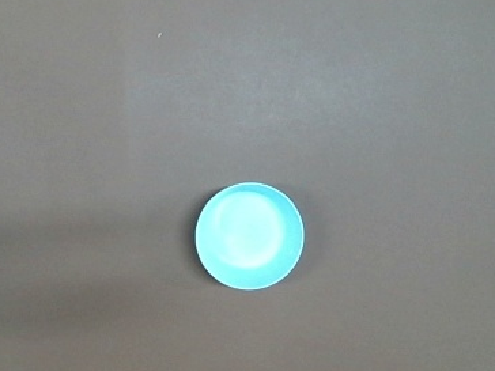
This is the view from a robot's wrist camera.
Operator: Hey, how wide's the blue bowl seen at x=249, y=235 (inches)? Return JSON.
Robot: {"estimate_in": 4.9}
